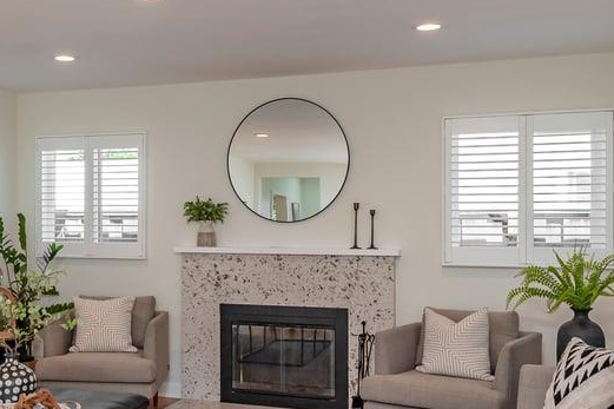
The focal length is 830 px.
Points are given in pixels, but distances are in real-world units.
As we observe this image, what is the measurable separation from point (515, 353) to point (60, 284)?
3.71 m

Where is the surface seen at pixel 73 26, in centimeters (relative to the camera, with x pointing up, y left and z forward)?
(100, 131, 460)

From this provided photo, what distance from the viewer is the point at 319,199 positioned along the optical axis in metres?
6.39

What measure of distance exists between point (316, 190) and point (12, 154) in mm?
2650

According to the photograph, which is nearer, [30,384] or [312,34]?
[30,384]

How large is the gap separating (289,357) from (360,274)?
0.85 m

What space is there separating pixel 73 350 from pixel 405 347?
2.45 meters

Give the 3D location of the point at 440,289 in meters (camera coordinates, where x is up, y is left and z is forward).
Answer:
(-0.62, -0.93, 6.14)

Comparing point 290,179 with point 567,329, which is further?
point 290,179

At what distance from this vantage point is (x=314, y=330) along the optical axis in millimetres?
6317

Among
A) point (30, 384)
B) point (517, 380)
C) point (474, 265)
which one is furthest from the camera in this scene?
point (474, 265)

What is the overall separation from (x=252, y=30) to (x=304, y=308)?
2.31 m

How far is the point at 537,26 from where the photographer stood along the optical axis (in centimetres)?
509

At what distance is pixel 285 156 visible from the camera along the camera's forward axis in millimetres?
6440

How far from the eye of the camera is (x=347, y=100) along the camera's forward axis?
20.9 feet

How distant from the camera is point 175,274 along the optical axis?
21.7ft

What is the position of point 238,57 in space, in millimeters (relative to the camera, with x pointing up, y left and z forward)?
(978, 469, 5632)

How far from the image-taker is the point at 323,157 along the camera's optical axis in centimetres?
637

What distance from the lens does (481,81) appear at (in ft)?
20.2

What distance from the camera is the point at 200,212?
646 centimetres

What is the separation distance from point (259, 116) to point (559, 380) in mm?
3221

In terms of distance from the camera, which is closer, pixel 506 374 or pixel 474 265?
pixel 506 374

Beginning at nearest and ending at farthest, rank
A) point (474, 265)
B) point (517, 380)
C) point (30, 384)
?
point (30, 384)
point (517, 380)
point (474, 265)
